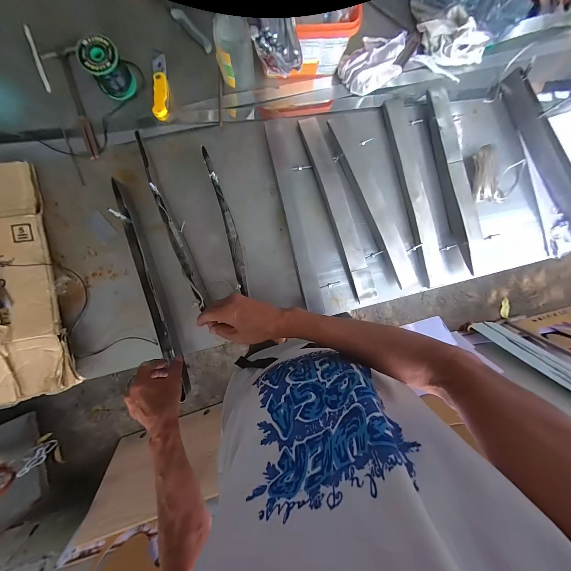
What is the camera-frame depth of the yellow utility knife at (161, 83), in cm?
49.9
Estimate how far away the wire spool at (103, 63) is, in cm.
46.8
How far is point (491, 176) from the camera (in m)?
0.538
